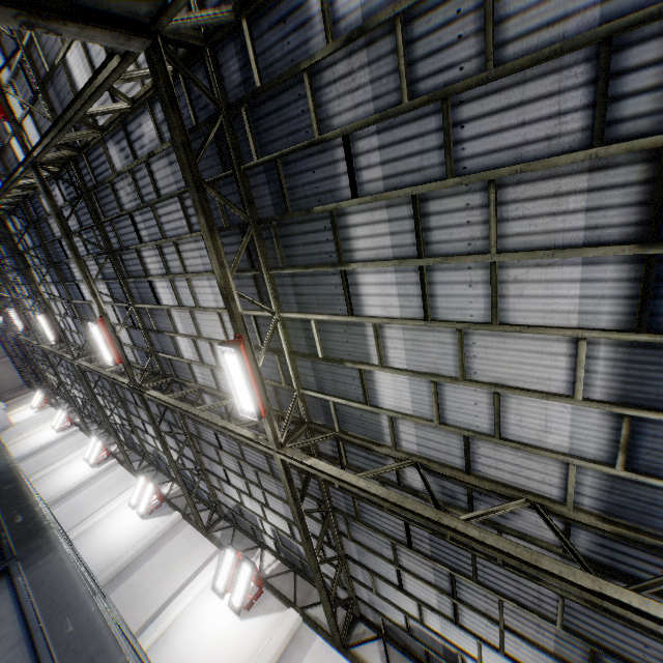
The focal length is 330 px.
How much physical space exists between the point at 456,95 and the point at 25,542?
6802 mm

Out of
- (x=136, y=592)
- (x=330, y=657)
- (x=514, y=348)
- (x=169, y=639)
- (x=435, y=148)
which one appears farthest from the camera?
(x=136, y=592)

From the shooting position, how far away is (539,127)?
135 inches

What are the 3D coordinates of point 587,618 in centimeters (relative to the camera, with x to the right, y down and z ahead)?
(425, 476, 549)

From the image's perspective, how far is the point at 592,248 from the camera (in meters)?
3.50

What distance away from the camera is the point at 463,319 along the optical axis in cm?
474

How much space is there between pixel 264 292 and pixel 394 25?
15.9 ft

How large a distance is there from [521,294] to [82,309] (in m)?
18.8

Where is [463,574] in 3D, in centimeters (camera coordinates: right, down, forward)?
(276, 507, 692)

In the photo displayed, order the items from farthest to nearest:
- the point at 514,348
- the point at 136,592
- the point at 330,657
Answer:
the point at 136,592 > the point at 330,657 > the point at 514,348

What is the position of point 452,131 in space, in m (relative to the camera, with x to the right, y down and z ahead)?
(1.42, -2.36, 3.91)

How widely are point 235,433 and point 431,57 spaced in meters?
8.00

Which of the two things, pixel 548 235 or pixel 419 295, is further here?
pixel 419 295

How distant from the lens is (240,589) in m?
11.6

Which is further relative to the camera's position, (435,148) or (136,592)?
(136,592)

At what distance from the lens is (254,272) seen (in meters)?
7.05

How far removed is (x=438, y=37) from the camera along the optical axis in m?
3.64

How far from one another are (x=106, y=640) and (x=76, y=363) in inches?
706

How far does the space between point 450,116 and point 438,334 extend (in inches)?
111

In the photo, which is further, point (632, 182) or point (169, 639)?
point (169, 639)

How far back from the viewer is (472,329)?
4641 millimetres

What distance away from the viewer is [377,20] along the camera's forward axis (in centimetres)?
386

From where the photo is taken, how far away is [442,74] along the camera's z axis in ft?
12.3
